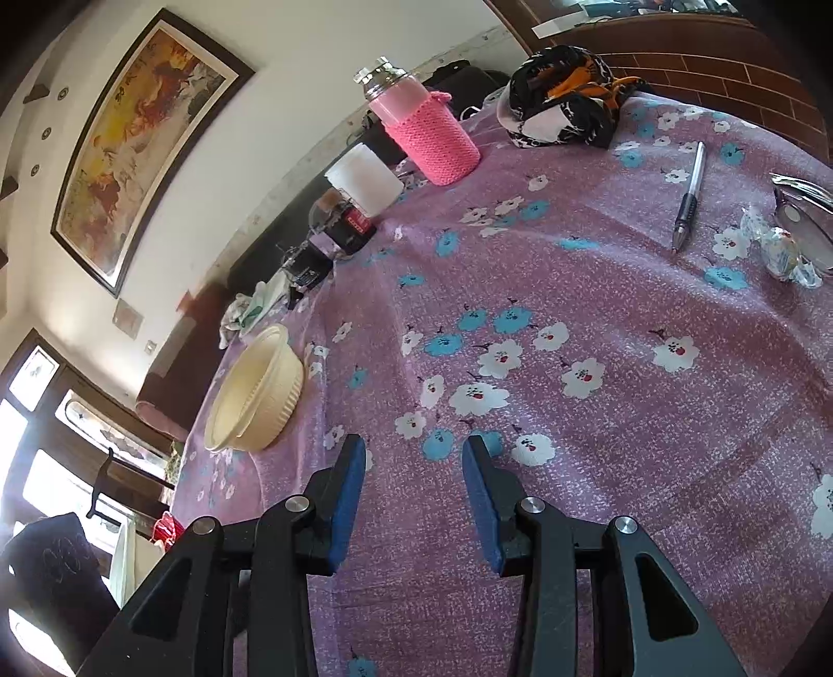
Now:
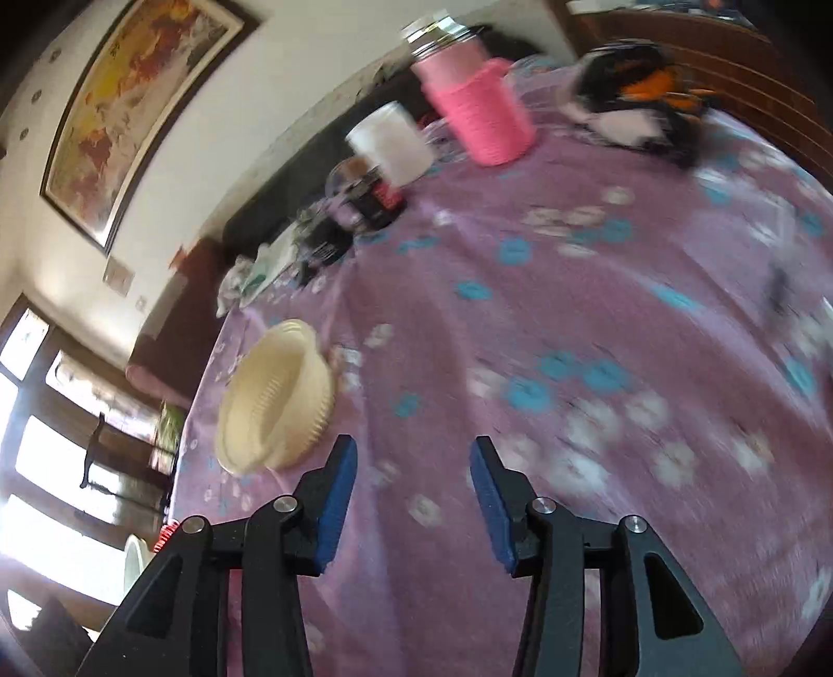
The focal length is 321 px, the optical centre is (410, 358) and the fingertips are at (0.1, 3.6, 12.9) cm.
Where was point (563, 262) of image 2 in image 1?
[484, 242]
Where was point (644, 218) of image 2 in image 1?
[560, 194]
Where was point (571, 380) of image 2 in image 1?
[483, 328]
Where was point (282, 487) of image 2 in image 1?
[258, 468]
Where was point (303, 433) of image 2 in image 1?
[274, 413]
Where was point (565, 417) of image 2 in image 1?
[474, 356]
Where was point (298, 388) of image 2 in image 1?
[269, 371]
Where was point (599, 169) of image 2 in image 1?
[528, 166]
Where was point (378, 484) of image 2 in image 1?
[329, 445]
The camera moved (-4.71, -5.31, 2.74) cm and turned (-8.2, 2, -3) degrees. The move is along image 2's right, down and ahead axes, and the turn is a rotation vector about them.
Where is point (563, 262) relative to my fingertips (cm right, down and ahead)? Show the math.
Same point in image 1: (484, 242)
Lens distortion: too large to triangulate
Estimated depth: about 18.7 cm
Right of the camera: about 10.0 cm
Down from the camera: about -6.4 cm
From the fingertips = (right, down, depth) - fingertips = (10.0, -6.4, 18.7) - (0.1, 3.6, 12.9) = (9.9, -10.0, 5.8) cm
If I closed now, would that point be between the fingertips? no
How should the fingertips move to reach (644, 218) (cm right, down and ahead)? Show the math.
Same point in image 1: (560, 194)
Lens distortion: too large to triangulate
Estimated depth: about 16.4 cm
Right of the camera: about 16.5 cm
Down from the camera: about -9.8 cm
From the fingertips = (right, down, depth) - fingertips = (16.5, -9.8, 16.4) - (0.1, 3.6, 12.9) = (16.4, -13.4, 3.5) cm
If I closed now, would that point be between the fingertips? no
